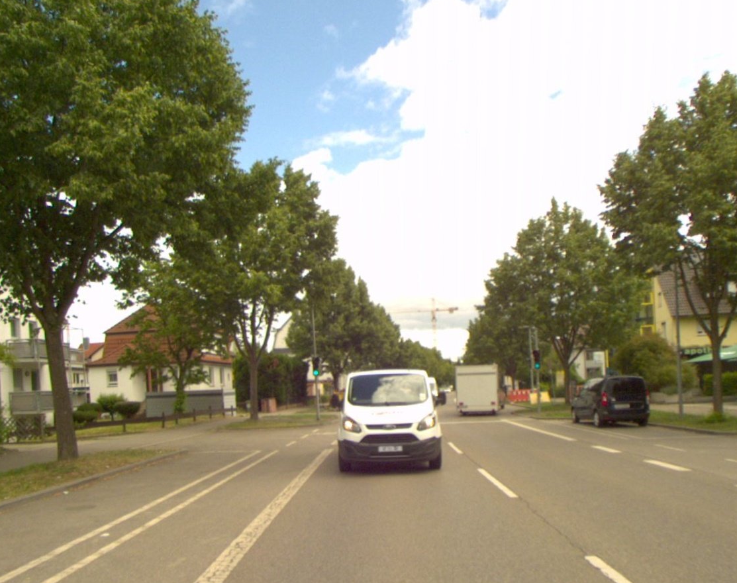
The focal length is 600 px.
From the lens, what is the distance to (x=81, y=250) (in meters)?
12.1

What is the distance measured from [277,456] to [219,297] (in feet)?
39.9

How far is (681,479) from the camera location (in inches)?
383

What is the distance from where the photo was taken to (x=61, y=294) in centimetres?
1236

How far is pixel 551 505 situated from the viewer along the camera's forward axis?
8082mm

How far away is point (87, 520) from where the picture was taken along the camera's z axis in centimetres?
798

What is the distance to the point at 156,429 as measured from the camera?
25.8 metres

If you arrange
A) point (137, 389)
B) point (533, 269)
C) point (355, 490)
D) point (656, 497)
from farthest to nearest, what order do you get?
point (137, 389)
point (533, 269)
point (355, 490)
point (656, 497)

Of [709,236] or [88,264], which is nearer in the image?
[88,264]

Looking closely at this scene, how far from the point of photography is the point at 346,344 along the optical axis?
5716 centimetres

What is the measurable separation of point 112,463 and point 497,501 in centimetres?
939

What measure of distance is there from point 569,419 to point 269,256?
14.8m

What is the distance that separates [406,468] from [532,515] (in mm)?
4959

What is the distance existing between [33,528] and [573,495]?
7.59 meters

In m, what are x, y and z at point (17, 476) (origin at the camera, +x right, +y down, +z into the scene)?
(-6.96, 3.66, 11.47)

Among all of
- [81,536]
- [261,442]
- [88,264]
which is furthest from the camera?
[261,442]

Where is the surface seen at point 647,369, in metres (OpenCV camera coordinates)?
(15.73, 4.47, 33.70)

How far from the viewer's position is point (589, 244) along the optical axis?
35.3 meters

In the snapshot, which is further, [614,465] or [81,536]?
[614,465]

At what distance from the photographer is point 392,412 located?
463 inches

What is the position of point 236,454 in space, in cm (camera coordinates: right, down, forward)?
(-362, 446, 1592)

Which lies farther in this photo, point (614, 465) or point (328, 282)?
point (328, 282)

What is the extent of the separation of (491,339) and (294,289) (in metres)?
30.1
